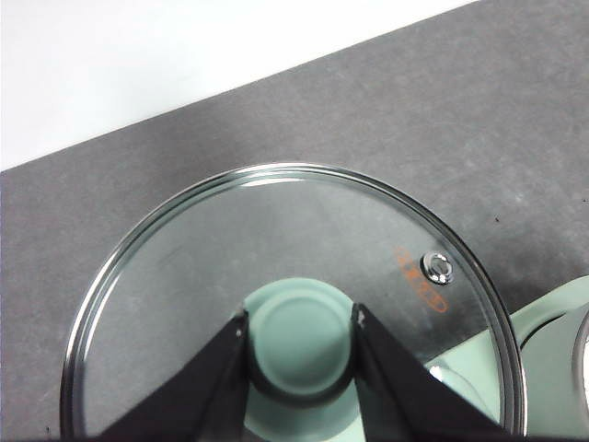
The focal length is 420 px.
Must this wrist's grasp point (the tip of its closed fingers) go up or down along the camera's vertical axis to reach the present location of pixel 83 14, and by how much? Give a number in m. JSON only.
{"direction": "up", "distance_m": 0.208}

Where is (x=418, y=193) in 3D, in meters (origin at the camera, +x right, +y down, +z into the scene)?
(0.126, -0.030, 0.452)

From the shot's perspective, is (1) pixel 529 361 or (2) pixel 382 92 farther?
(2) pixel 382 92

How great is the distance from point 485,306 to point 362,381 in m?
0.08

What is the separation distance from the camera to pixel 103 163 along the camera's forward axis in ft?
1.51

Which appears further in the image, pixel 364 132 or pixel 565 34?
pixel 565 34

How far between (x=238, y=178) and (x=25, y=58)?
1.023ft

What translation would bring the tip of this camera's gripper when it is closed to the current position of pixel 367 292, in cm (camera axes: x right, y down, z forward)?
(6.2, 3.8, 27.4)

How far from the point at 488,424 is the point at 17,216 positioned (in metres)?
0.48

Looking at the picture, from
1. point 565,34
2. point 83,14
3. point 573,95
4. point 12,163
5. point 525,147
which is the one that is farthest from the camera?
point 565,34

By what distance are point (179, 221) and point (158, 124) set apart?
0.36 m

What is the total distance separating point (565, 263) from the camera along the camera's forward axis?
41.8 cm

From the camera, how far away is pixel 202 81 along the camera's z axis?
0.49m

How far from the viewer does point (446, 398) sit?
76mm

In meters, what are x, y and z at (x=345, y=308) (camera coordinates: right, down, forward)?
(0.012, 0.024, 0.112)

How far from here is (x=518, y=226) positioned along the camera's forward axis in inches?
17.17

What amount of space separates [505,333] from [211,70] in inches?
16.86

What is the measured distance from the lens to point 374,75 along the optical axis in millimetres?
534

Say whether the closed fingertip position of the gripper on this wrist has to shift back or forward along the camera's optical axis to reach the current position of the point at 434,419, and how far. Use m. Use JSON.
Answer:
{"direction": "back", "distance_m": 0.053}

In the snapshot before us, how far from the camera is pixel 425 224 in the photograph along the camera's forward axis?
0.18 meters

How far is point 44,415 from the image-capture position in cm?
34.7

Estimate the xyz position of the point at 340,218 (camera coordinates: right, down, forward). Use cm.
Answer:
(3.8, -0.3, 41.6)

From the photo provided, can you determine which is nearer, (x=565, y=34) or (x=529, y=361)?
(x=529, y=361)

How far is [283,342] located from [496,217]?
0.40 metres

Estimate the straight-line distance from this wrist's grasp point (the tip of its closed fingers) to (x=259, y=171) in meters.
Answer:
0.08

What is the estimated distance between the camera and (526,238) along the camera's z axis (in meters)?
0.43

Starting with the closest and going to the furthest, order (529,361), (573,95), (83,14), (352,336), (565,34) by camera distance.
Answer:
1. (352,336)
2. (529,361)
3. (83,14)
4. (573,95)
5. (565,34)
